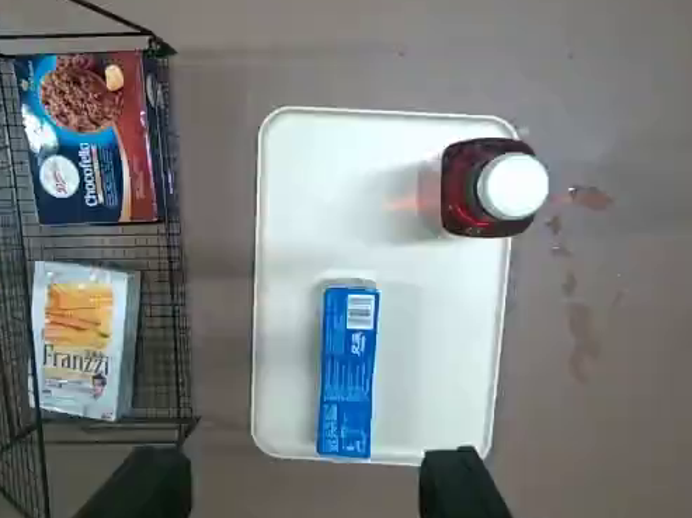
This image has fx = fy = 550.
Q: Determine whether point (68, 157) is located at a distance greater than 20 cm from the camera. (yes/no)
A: yes
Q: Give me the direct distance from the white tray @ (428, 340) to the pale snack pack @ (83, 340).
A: The straight-line distance between the white tray @ (428, 340) and the pale snack pack @ (83, 340) is 36.0 cm.
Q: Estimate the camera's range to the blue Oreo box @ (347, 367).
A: The depth at the blue Oreo box @ (347, 367) is 53.0 cm.
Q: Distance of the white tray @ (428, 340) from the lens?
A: The white tray @ (428, 340) has a depth from the camera of 58.9 cm.
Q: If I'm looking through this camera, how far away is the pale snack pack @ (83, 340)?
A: In this image, the depth of the pale snack pack @ (83, 340) is roughly 54.4 cm.
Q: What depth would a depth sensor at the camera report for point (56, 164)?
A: Point (56, 164) has a depth from the camera of 51.7 cm.
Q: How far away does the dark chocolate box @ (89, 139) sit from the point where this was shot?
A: Judging by eye, the dark chocolate box @ (89, 139) is 51.1 cm from the camera.
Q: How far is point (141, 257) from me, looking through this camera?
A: Point (141, 257) has a depth from the camera of 58.6 cm.
